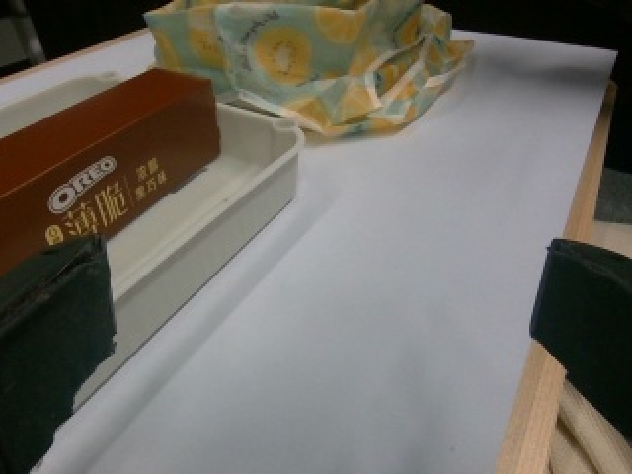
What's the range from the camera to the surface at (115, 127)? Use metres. It's roughly 0.217 metres from the lens.
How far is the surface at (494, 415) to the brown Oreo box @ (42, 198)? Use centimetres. It comes to 21.3 centimetres.
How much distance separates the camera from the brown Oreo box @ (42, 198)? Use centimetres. 18.8 centimetres.
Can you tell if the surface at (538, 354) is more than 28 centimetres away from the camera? No.
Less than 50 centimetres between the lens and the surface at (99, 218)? Yes.
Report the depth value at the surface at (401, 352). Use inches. I'd estimate 7.4 inches.
